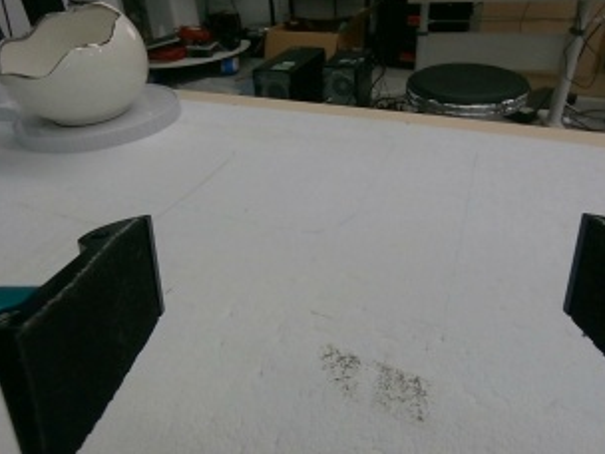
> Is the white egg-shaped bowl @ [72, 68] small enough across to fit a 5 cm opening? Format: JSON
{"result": false}
